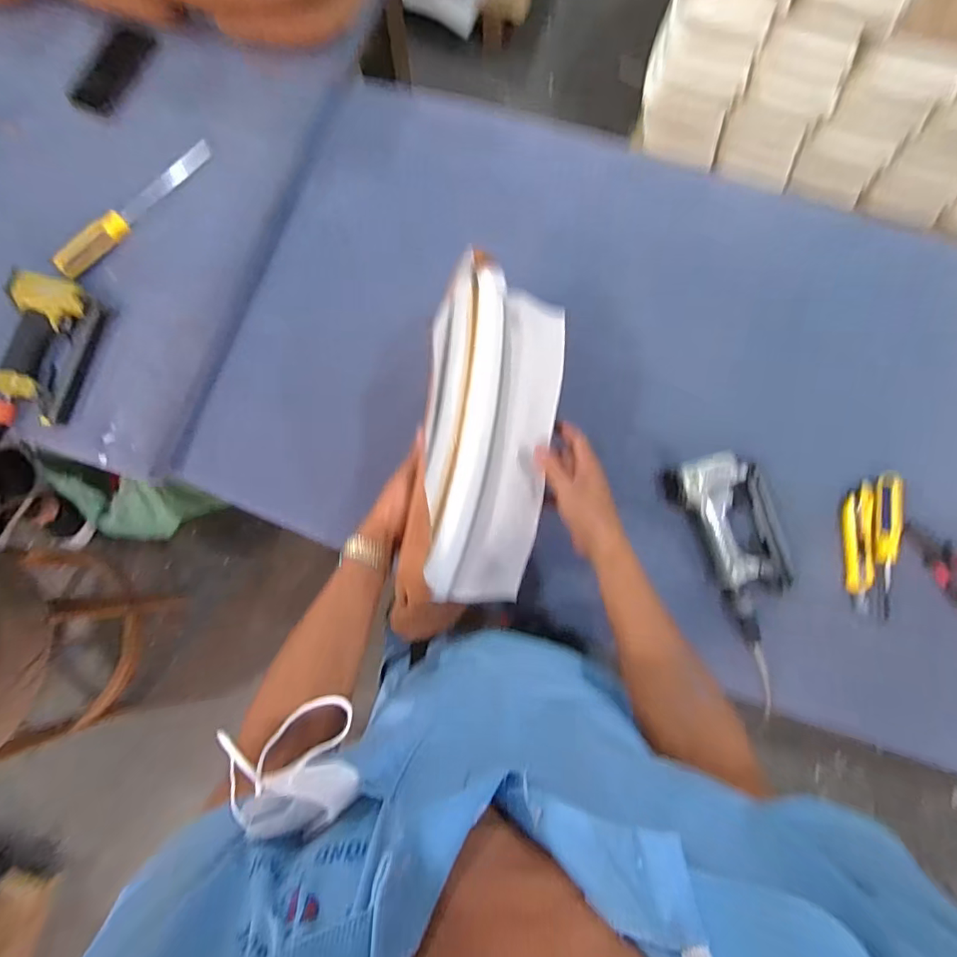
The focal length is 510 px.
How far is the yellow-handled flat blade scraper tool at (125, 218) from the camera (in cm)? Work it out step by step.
Edges: (58, 273), (206, 143)
Physical size across the view: about 28.7 cm
Size in the image = sqrt((206 - 58)^2 + (273 - 143)^2) = 197 px
Depth = focal length * physical size / size in the image = 510 * 28.7 / 197 = 74.3 cm
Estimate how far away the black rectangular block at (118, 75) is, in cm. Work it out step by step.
Edges: (141, 26), (85, 111)
Physical size across the view: about 15.9 cm
Size in the image = sqrt((141 - 85)^2 + (111 - 26)^2) = 102 px
Depth = focal length * physical size / size in the image = 510 * 15.9 / 102 = 79.5 cm
